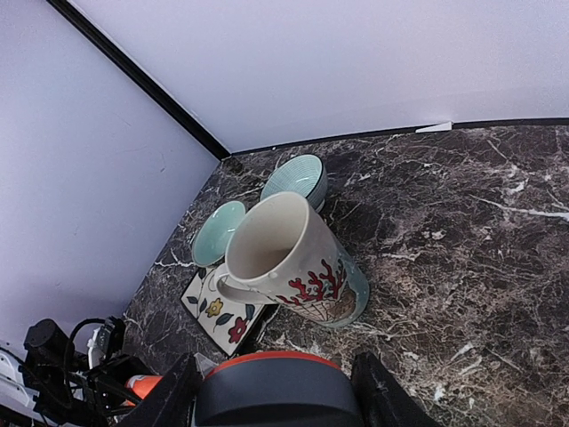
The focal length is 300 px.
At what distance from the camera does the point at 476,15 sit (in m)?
0.242

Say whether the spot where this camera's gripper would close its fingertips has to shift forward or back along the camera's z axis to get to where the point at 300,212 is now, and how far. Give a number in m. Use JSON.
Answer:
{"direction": "forward", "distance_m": 0.179}

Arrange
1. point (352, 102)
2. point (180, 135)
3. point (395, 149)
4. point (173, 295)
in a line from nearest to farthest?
point (395, 149), point (352, 102), point (173, 295), point (180, 135)

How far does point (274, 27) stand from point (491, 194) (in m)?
0.389

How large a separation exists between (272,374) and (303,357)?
0.011m

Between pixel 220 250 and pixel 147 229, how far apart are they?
1.289 ft

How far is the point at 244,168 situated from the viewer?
0.714m

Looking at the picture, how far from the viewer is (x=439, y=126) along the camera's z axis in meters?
0.404

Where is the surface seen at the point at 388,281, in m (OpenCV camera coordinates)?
(0.121, 0.072, 0.308)

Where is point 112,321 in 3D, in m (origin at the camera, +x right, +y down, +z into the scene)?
(-0.230, 0.150, 0.368)

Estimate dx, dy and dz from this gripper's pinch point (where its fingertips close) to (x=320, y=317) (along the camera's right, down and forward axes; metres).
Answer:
(0.043, 0.048, 0.191)

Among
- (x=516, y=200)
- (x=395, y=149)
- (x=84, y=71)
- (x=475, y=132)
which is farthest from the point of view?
(x=84, y=71)

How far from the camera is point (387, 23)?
32.1 cm

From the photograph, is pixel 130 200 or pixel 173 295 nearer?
pixel 173 295

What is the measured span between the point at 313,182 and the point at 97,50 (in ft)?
2.294

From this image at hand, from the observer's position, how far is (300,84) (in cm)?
50.4

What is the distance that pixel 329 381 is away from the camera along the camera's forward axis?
0.237 feet

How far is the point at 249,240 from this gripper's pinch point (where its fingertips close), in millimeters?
209

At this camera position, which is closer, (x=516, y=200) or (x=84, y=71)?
(x=516, y=200)

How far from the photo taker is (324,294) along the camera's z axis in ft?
0.854

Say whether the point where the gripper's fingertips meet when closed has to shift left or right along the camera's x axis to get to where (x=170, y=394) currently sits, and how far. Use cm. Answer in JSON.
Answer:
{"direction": "left", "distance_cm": 2.8}

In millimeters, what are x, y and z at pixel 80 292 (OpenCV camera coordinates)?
(-509, 202, 663)

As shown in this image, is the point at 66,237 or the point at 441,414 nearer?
the point at 441,414

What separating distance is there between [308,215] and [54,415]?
611 mm

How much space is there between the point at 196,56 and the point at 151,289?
1.750 ft

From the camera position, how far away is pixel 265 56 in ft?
1.598

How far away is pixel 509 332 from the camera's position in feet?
0.632
